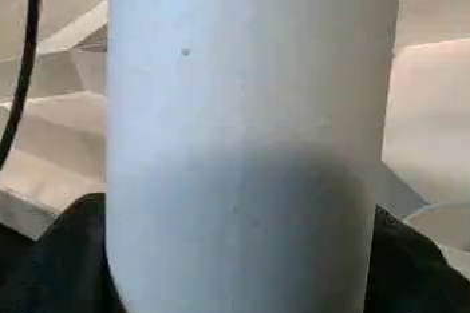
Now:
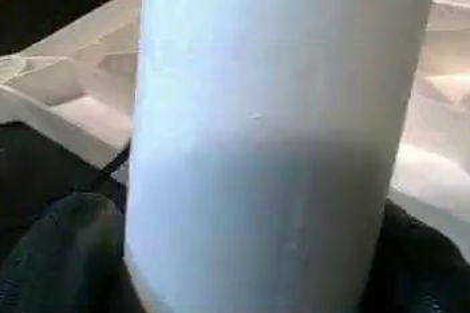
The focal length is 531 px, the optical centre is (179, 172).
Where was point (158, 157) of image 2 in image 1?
moved
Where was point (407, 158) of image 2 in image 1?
hidden
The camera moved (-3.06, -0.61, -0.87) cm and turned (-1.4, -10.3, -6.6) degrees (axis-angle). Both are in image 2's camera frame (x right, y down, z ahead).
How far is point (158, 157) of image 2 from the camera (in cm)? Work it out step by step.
Same point in image 1: it moved, so can't triangulate
Depth: about 7.1 cm
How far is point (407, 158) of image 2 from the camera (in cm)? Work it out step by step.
Same point in image 1: hidden, so can't triangulate
Depth: about 28.0 cm
